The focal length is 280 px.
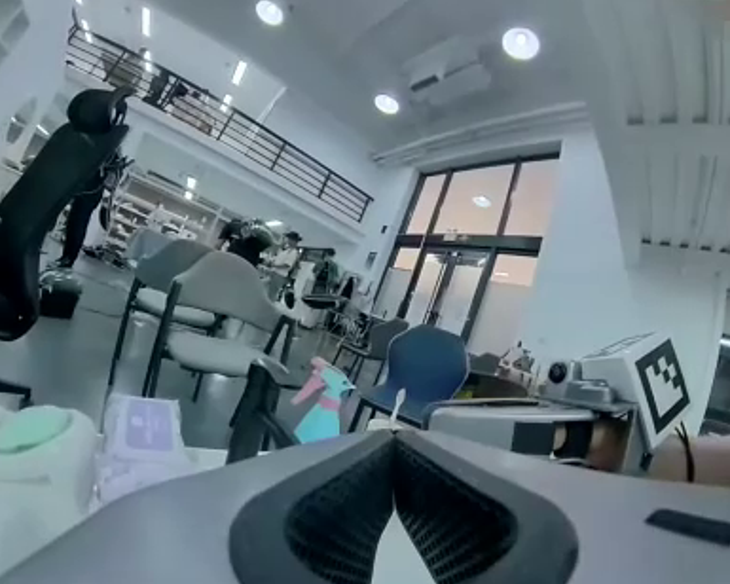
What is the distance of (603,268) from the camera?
2.810 meters

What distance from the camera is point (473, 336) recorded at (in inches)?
170.67

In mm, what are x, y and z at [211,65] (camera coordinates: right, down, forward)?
(-3485, -4996, 5019)

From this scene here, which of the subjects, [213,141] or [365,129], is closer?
[213,141]

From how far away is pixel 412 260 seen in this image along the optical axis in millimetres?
5881

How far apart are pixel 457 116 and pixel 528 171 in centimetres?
197.4

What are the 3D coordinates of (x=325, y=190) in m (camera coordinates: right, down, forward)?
(-0.918, -2.302, 6.292)

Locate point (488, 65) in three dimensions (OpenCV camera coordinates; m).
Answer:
(1.980, -3.802, 3.771)

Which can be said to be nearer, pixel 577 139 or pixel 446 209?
pixel 577 139

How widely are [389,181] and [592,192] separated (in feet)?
15.257

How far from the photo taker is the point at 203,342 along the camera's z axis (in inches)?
39.14

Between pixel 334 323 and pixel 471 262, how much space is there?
9.234 ft

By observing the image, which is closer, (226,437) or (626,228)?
(226,437)

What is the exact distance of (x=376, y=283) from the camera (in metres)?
6.288

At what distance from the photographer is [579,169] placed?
10.870ft

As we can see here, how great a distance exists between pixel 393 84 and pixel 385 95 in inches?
22.20

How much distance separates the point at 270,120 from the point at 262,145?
631mm

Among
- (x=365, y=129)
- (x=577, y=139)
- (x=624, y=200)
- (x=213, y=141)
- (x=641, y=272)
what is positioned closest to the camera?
(x=624, y=200)

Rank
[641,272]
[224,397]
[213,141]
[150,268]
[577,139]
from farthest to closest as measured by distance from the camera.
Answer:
[213,141]
[577,139]
[641,272]
[224,397]
[150,268]

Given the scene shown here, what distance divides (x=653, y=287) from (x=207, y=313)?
4138mm

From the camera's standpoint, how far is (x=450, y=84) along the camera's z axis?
169.04 inches

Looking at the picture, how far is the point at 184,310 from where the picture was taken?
1.280 meters

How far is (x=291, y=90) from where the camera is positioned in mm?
5380
